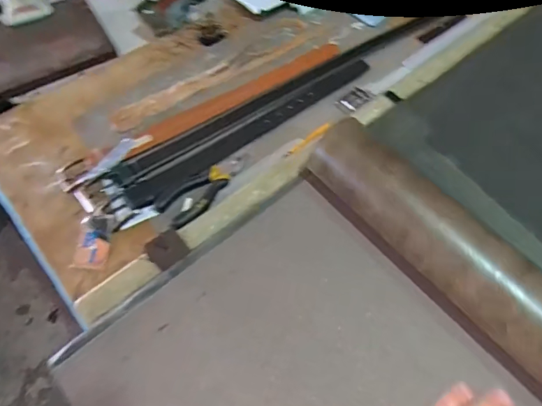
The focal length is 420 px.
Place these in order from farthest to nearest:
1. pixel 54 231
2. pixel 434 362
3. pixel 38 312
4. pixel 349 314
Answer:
1. pixel 38 312
2. pixel 54 231
3. pixel 349 314
4. pixel 434 362

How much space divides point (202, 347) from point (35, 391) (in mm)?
1034

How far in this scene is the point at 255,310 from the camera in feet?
1.71

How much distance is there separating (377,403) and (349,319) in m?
0.10

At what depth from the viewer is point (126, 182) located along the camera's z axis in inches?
24.24

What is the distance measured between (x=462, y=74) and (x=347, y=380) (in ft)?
1.70

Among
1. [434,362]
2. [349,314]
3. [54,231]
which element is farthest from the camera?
[54,231]

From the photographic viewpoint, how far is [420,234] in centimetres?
48.9

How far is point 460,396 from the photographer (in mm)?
457

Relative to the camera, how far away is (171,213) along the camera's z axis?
0.61 m

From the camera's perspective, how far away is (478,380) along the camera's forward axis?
0.46 meters

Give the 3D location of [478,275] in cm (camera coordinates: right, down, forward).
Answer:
(23.1, 8.2, 45.7)

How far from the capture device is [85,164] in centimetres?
62.1

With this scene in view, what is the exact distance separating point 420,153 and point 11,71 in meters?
0.74

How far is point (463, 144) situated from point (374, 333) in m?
0.35

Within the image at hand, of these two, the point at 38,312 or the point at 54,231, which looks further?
the point at 38,312

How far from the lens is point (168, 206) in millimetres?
614

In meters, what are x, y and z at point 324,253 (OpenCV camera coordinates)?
(0.072, 0.068, 0.557)

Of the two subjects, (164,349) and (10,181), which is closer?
(164,349)

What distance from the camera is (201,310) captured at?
1.690ft

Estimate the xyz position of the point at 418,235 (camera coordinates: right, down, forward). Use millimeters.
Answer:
(176, 39, 491)

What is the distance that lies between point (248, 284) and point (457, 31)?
63.1 centimetres

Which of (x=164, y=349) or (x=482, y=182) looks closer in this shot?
(x=164, y=349)
